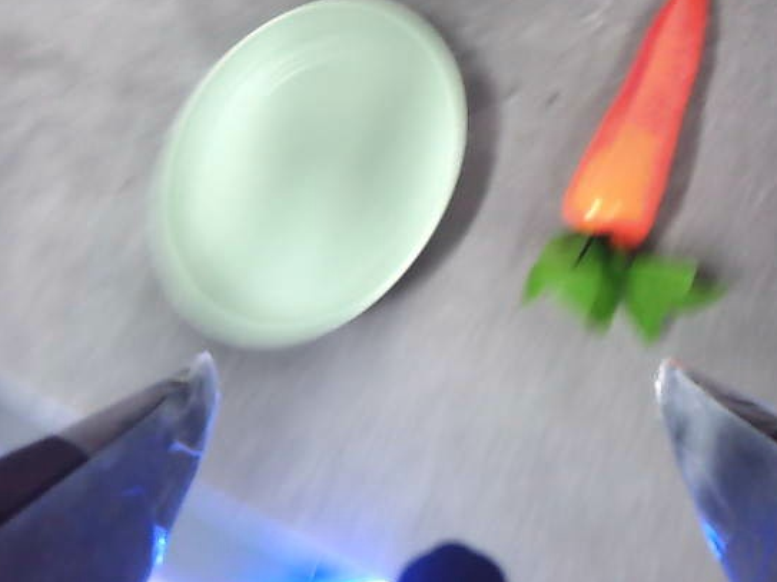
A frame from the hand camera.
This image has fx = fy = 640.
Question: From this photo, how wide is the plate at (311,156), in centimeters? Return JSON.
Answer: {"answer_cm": 23.1}

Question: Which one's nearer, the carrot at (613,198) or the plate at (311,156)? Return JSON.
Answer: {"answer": "carrot"}

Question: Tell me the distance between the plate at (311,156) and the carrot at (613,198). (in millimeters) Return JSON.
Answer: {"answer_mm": 196}

